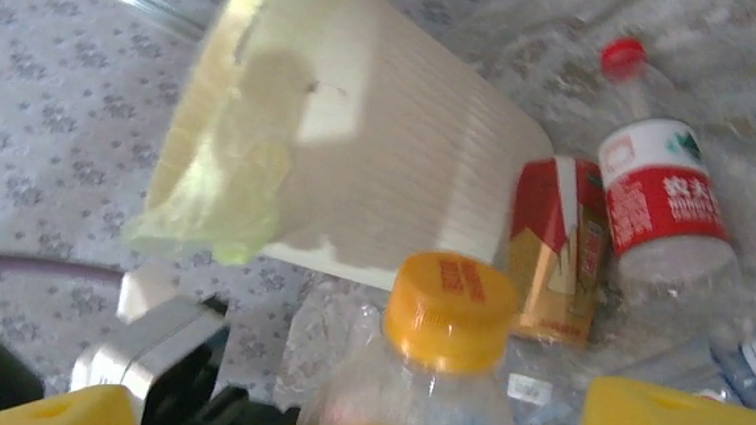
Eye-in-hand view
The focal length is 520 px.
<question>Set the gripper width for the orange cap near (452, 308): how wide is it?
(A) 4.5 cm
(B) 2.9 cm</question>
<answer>B</answer>
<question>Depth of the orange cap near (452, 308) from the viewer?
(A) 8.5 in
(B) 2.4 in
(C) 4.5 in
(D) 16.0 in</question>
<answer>C</answer>
